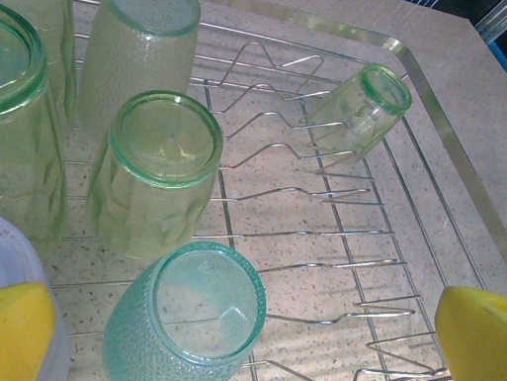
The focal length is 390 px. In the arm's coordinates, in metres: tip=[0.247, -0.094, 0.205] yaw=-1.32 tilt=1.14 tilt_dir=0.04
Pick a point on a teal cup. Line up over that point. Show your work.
Teal cup: pixel (183, 329)
Spot straight below the gripper: (168, 353)
Gap right in the image: about 0.004 m
Gap up in the image: about 0.009 m
Image right, in the arm's axes = (cos(yaw), sin(yaw)) = (cos(-1.32), sin(-1.32)) = (0.248, -0.969)
Image up, in the arm's axes = (-sin(yaw), cos(yaw)) = (0.969, 0.248)
Move = gap right * image right + gap up * image up = 0.004 * (0.248, -0.969) + 0.009 * (0.969, 0.248) = (0.010, -0.002) m
Target = tip + move = (0.247, -0.094) + (0.010, -0.002) = (0.257, -0.096) m
Length of the move = sqrt(0.010^2 + (-0.002)^2) = 0.010 m
Lined up before the move (within 0.02 m)? 0.010 < 0.02, so yes
